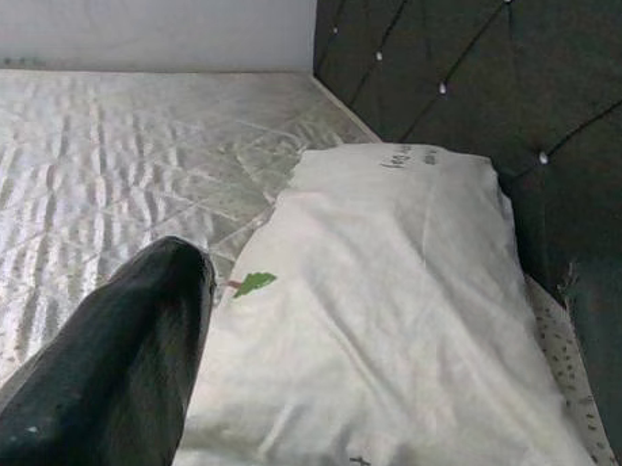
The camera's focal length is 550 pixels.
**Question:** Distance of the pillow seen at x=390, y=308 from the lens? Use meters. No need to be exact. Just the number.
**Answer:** 0.47

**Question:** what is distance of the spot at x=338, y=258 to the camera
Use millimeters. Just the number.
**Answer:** 523

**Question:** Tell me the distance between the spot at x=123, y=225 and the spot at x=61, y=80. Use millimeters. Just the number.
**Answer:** 683

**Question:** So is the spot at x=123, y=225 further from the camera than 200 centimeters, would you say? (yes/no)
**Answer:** no

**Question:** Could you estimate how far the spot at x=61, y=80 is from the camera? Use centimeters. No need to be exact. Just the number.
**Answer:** 133

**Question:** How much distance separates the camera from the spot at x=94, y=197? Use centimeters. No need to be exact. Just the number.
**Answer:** 89

